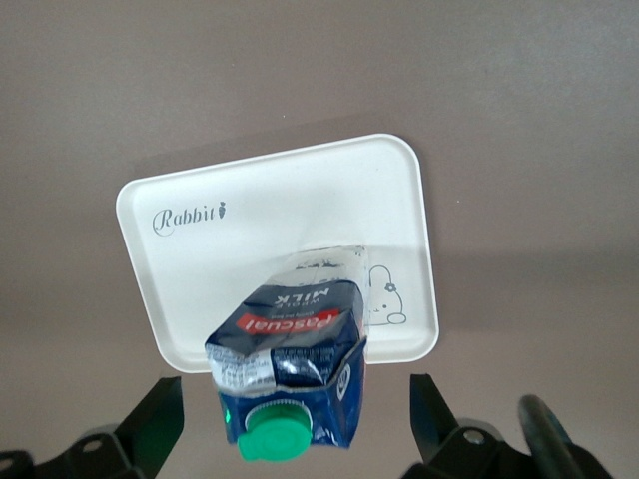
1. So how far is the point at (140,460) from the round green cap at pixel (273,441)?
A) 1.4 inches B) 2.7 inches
B
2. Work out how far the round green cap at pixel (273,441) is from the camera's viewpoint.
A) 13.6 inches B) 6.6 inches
B
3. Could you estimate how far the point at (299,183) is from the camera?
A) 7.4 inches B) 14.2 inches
B
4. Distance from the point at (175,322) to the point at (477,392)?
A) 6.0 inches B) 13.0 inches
B
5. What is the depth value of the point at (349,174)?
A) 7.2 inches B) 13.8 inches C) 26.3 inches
B
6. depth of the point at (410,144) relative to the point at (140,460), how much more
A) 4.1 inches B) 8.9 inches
B
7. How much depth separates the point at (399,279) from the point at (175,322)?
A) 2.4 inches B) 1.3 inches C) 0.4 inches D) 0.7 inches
A
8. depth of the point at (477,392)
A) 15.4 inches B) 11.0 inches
A
